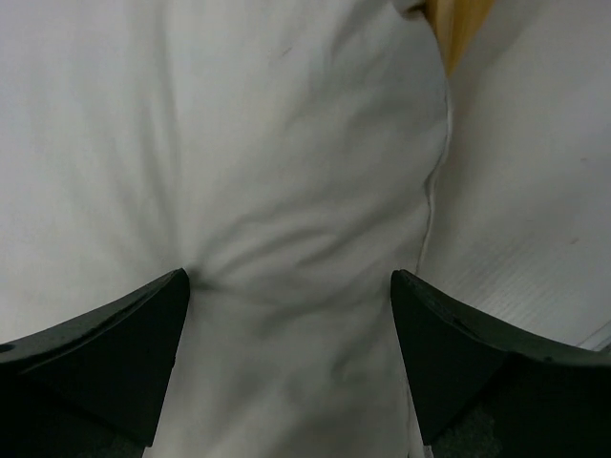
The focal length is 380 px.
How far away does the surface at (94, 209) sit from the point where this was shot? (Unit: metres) approximately 0.164 metres
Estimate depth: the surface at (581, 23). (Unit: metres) approximately 0.206 metres
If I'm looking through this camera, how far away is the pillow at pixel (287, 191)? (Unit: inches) approximately 5.9 inches
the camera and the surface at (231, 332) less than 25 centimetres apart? yes
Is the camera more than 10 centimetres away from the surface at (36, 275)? yes
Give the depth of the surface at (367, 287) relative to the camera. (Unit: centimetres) approximately 15.8 centimetres
